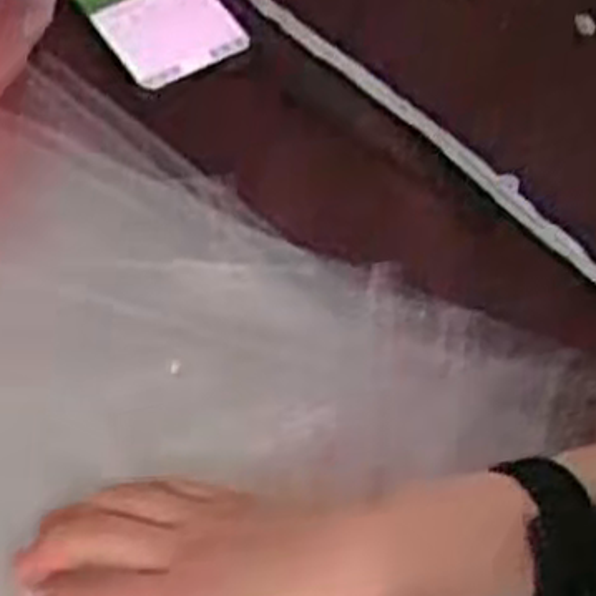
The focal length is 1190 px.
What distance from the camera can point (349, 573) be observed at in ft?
1.489

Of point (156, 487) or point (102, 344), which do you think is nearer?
point (156, 487)

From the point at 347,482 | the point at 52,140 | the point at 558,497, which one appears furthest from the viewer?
the point at 52,140

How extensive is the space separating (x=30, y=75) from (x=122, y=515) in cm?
31.7

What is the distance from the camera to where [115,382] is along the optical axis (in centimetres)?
55.0

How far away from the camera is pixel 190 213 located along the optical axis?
64.5 centimetres

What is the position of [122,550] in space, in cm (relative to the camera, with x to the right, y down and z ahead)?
(-7.2, 10.4, 48.0)

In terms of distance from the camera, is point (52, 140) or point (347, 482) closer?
point (347, 482)

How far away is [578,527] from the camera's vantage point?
1.509 ft

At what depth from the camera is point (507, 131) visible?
0.733 meters

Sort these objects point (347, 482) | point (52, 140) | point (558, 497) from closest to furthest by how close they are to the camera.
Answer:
point (558, 497) → point (347, 482) → point (52, 140)

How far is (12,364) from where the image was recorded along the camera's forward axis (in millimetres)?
554

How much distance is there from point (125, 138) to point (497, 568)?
1.109ft

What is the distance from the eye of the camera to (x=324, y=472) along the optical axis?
20.76 inches

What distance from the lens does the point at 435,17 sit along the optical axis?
2.517 ft

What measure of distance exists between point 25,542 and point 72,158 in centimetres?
23.4

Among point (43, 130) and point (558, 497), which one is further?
point (43, 130)

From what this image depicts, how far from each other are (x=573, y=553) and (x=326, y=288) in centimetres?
20.0

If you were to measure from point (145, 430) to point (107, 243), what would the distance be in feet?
0.384

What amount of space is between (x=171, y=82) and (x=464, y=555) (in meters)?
0.362

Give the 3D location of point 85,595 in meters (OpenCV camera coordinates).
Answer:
(-0.088, 0.123, 0.479)

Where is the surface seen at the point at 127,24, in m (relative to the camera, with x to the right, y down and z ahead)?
(-0.105, -0.166, 0.734)

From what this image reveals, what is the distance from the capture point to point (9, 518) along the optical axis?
512 mm
